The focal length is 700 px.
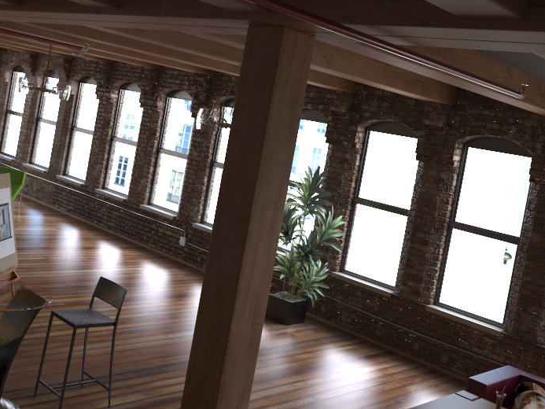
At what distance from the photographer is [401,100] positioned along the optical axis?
29.1ft

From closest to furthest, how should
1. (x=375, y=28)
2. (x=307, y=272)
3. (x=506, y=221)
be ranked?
(x=375, y=28) < (x=506, y=221) < (x=307, y=272)

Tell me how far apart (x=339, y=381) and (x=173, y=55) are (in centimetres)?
444

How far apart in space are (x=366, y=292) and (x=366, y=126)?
221cm

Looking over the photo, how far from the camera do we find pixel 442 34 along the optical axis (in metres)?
3.25

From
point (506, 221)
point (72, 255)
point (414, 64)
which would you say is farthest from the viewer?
point (72, 255)

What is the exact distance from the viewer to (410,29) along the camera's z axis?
10.7ft

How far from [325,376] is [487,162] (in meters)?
3.15

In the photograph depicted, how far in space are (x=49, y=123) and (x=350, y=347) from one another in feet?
30.4

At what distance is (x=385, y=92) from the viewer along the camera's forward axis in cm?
903

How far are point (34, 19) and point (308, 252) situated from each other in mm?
4518

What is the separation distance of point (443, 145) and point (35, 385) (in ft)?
17.2

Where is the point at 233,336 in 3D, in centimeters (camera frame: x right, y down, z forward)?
(-22, 76, 413)

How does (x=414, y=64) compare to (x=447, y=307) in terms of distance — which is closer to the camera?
(x=414, y=64)

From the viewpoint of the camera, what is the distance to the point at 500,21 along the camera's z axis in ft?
9.51

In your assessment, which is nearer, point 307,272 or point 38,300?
point 38,300

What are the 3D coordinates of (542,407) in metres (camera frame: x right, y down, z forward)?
(2.27, 1.70, 6.07)

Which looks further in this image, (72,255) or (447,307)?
(72,255)

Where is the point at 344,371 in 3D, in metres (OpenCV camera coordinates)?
(0.78, 1.81, 7.81)

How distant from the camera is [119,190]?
13201 millimetres

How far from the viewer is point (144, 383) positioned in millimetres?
6483

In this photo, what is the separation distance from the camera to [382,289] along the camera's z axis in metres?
9.04

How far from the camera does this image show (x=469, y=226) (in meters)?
8.46
